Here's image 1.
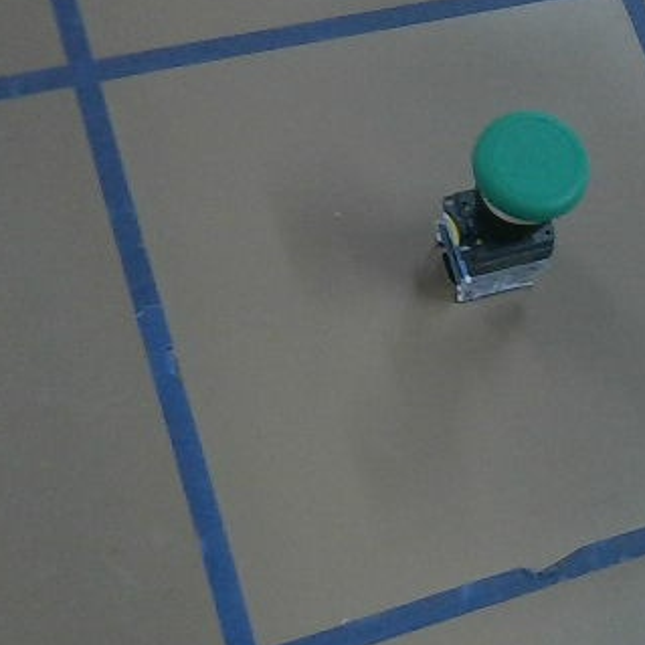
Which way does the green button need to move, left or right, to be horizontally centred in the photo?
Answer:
left
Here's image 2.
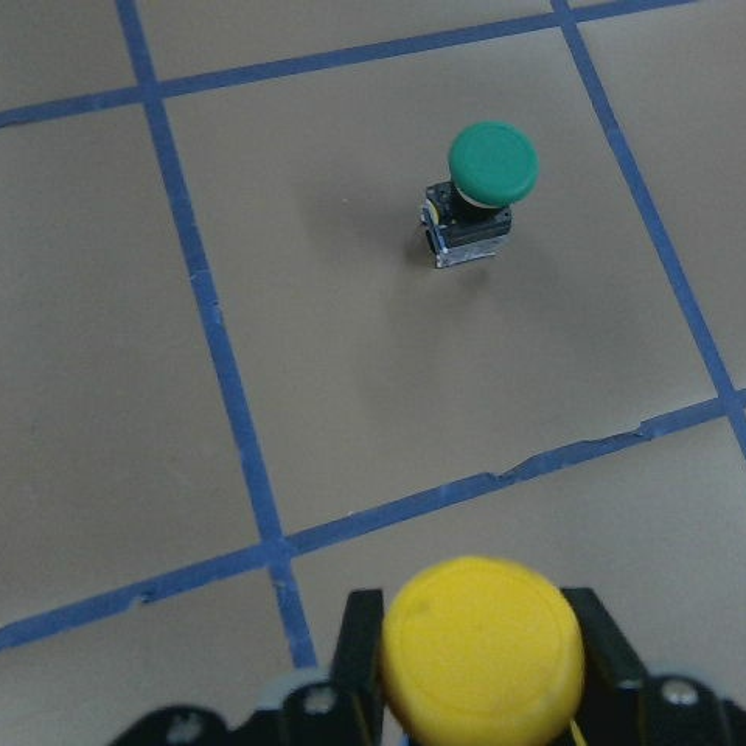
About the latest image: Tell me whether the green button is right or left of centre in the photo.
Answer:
right
